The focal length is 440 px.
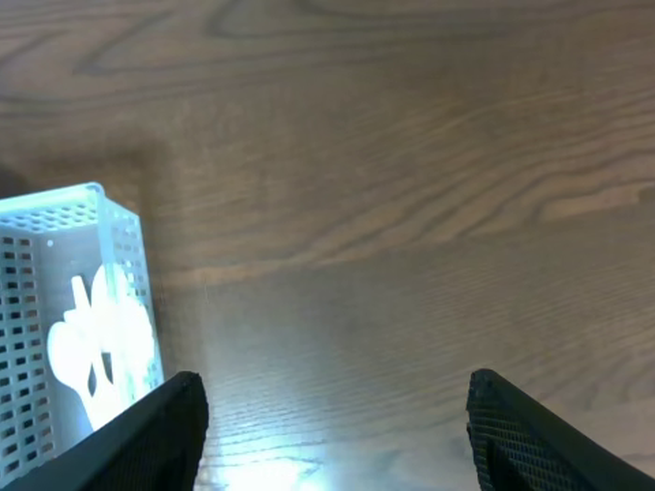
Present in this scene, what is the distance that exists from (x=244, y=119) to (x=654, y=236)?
412mm

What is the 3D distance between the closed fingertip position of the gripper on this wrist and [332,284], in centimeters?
32.7

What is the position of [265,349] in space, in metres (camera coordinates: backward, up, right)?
(-0.417, -0.098, -0.058)

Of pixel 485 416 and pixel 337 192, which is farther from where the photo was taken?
pixel 337 192

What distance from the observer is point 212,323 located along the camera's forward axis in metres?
0.420

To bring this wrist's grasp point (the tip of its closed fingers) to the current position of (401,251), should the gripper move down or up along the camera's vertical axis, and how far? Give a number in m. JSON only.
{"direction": "up", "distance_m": 0.029}

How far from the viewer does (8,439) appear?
1.166 feet

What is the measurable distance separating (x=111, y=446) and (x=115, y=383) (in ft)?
1.299

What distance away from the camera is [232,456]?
409 millimetres

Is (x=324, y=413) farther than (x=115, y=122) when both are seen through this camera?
No

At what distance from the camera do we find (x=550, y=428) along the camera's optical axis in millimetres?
66

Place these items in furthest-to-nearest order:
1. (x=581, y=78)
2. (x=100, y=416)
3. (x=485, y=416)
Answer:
(x=581, y=78)
(x=100, y=416)
(x=485, y=416)

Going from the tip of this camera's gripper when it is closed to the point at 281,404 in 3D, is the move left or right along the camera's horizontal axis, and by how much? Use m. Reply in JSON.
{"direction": "left", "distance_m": 0.042}

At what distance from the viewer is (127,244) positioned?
38.6 cm

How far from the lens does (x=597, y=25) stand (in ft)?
1.442

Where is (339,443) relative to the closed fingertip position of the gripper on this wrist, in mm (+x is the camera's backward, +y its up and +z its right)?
(-313, -149, 11)

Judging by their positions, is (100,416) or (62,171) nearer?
(100,416)

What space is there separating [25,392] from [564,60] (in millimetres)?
593

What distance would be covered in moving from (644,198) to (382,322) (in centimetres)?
28.0

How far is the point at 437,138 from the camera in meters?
0.432

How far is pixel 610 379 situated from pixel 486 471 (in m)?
0.405

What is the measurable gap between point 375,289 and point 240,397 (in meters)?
0.162

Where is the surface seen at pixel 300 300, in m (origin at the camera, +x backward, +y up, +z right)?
(-0.421, -0.052, -0.025)

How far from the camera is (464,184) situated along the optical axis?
0.427m

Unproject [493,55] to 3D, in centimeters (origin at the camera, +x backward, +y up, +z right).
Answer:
(-43.9, 19.0, 16.6)

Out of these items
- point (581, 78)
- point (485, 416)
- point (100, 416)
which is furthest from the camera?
point (581, 78)

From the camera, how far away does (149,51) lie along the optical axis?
0.446 m
